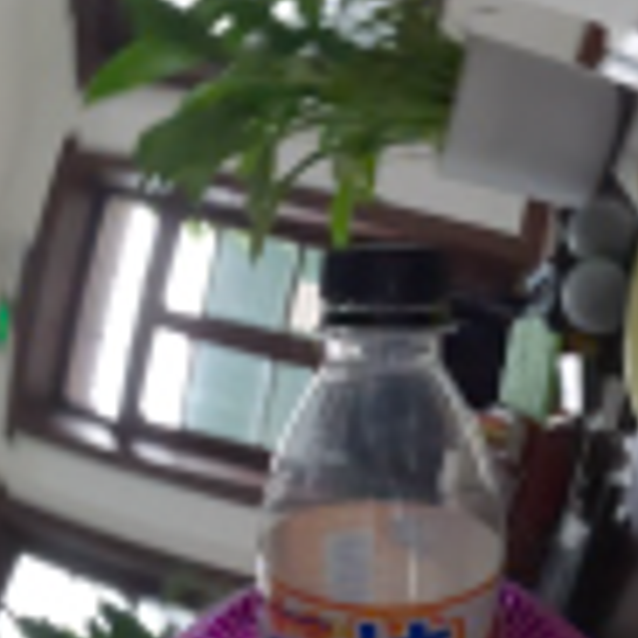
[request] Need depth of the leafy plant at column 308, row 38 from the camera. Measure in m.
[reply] It's roughly 0.591 metres from the lens.
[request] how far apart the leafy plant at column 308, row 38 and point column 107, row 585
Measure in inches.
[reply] About 148.7 inches.
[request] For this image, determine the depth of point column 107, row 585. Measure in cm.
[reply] Somewhere near 348.2 centimetres.
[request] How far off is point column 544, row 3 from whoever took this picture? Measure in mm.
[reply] 1296 millimetres, roughly.
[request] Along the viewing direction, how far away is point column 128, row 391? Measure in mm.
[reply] I'd say 3847 millimetres.
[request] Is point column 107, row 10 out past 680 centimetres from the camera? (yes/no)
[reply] No
